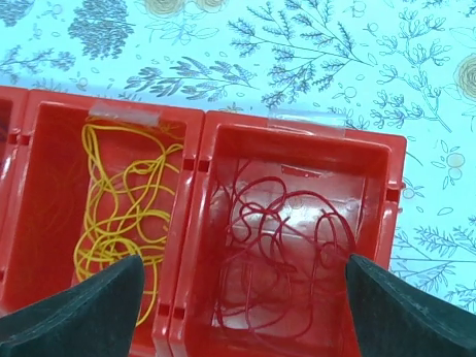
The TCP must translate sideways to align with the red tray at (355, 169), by 7.6 centimeters to the right.
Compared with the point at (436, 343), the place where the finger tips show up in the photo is higher.
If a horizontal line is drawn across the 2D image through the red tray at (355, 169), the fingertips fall below it.
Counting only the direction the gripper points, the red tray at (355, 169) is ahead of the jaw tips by 12.4 centimeters.
